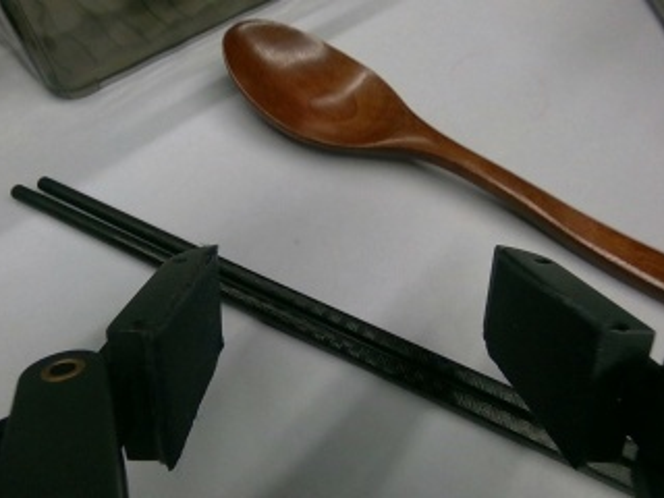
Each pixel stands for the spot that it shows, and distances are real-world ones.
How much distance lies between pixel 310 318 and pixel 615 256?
0.09m

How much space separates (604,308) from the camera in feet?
0.23

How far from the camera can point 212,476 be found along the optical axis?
0.10 meters

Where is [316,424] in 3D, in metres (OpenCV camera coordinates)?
(-0.004, 0.043, 0.109)

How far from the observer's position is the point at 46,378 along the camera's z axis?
2.36 inches

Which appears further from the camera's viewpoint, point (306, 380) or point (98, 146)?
point (98, 146)

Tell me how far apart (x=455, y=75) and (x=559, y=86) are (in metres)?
0.04

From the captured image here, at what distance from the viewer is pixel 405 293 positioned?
12.9 cm

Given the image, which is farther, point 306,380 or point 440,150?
point 440,150

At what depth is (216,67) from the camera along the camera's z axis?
6.44 inches

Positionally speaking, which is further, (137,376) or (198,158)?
(198,158)

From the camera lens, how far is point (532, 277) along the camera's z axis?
0.255ft

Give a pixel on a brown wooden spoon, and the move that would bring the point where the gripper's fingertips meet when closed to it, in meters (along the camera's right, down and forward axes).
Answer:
[333,98], offset (-0.006, -0.054, 0.030)

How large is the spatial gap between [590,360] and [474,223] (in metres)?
0.08

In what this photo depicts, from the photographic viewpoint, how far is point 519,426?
0.11 meters

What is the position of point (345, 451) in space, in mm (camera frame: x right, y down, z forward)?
(3, 48, 107)

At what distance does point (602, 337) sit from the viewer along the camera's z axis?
63 mm

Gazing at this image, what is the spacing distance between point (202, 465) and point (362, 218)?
80mm
